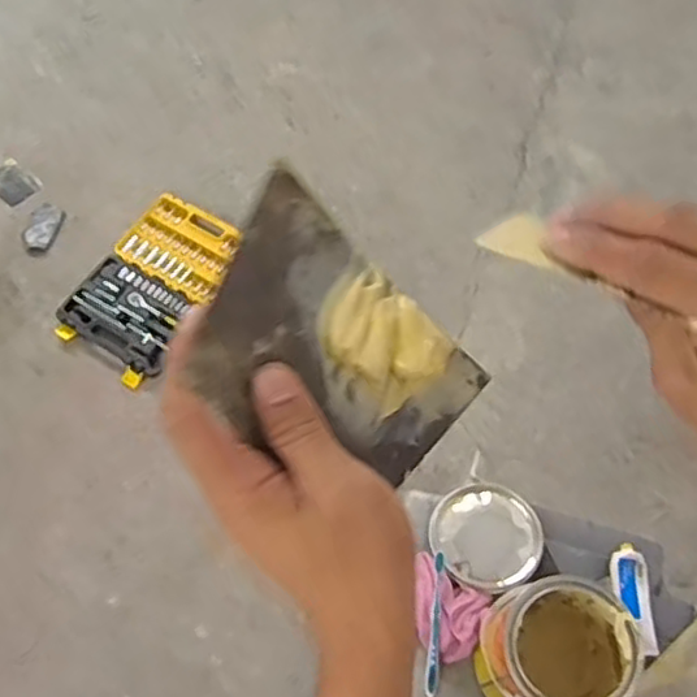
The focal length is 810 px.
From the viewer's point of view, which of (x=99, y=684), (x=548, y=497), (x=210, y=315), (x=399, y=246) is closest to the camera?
(x=210, y=315)

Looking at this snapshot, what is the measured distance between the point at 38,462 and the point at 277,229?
1400 millimetres

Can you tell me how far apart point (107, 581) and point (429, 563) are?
0.723 m

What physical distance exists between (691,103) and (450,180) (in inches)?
26.08

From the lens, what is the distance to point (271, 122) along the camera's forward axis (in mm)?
2114

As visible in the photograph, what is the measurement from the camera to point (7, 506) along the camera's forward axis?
1.541 metres

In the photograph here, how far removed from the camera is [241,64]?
217.3 centimetres

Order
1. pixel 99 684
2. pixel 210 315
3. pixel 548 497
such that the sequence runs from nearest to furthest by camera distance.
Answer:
pixel 210 315 < pixel 99 684 < pixel 548 497

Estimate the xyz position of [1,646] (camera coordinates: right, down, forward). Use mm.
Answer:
(-642, 553, 1466)

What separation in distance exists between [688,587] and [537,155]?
3.577ft

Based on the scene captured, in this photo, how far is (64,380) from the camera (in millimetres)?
1697

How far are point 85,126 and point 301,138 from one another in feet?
1.789

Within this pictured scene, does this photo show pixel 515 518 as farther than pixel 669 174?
No

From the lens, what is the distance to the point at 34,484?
155.3cm

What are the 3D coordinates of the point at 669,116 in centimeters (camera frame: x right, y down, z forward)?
(80.5, -57.9, 210.5)

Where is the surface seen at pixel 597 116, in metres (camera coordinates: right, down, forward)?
(0.632, -0.585, 2.126)

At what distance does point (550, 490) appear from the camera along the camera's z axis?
1629 millimetres

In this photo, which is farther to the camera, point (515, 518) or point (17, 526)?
point (17, 526)

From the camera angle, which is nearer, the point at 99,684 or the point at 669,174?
the point at 99,684

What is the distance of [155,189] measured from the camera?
2.020 m

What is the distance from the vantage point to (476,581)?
3.484ft

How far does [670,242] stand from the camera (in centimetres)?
34.8

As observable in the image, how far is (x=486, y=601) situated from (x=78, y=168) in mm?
1517
